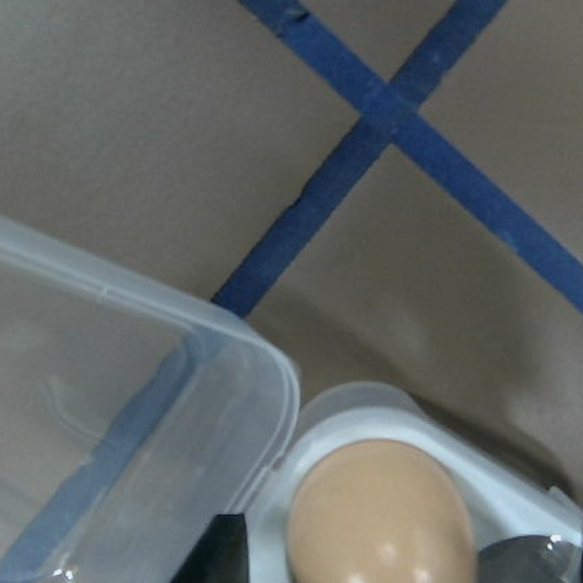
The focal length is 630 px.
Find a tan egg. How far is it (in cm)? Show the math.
Location: (380, 534)
Edge pixels: (288, 548), (475, 548)
Apparent size = 475 - 288 = 187 px
Real size ≈ 4.0 cm
Depth = focal length · real size / apparent size = 630 · 4.0 / 187 = 13.5 cm
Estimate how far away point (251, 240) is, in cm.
16.8
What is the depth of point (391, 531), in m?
0.130
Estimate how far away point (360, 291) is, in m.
0.172
